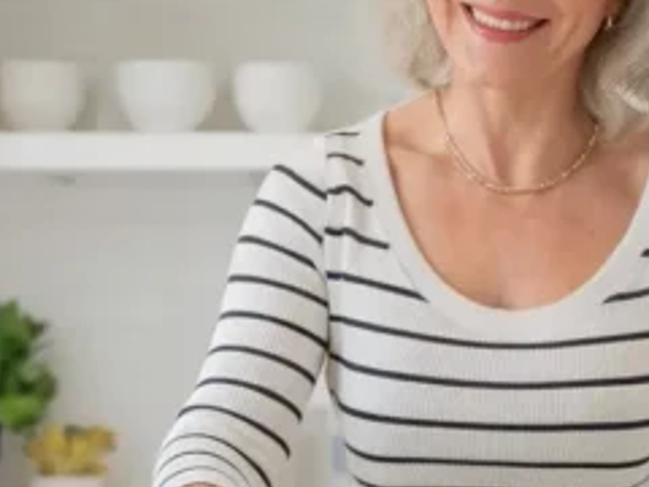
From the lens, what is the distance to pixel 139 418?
4.17 m

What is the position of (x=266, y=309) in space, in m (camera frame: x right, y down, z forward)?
(-0.05, 0.06, 2.13)

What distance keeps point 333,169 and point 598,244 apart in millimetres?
249

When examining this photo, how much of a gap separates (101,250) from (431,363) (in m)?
2.07

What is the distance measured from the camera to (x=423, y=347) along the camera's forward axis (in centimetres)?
216

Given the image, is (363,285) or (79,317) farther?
(79,317)

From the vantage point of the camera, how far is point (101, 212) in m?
4.18

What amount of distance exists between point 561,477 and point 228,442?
0.35 m

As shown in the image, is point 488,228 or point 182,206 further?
point 182,206

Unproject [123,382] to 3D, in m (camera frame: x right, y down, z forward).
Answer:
(-0.34, 0.24, 4.16)

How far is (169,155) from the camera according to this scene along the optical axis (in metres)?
3.86

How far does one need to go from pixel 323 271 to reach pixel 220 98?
199 cm

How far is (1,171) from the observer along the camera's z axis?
3.96 metres

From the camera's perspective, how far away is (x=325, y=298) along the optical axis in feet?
7.20

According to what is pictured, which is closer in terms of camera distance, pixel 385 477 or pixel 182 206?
pixel 385 477

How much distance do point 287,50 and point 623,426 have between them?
2061mm

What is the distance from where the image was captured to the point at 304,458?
13.3 feet

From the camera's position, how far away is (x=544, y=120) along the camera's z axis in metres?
2.26

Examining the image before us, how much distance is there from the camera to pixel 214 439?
6.56ft

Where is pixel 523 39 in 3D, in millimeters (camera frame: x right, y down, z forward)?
(173, -177, 2133)

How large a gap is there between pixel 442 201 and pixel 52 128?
1838 millimetres
